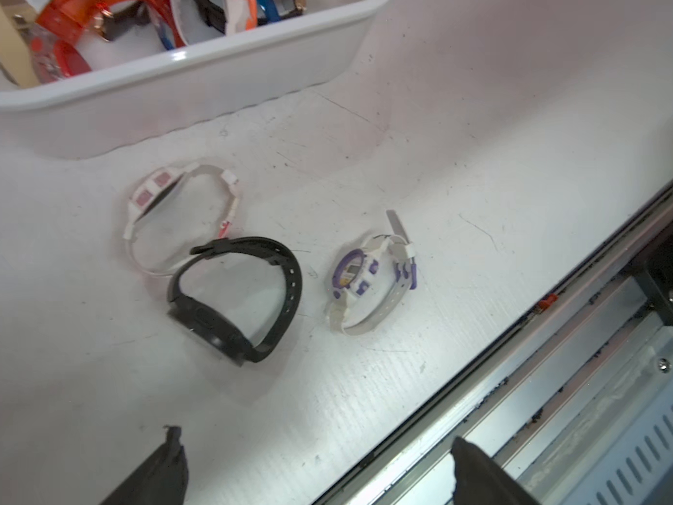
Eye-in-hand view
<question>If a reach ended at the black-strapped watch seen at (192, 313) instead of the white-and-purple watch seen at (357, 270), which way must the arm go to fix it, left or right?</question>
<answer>Right.</answer>
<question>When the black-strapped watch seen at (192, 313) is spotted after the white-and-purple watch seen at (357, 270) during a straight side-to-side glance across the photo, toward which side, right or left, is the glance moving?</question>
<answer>Left.</answer>
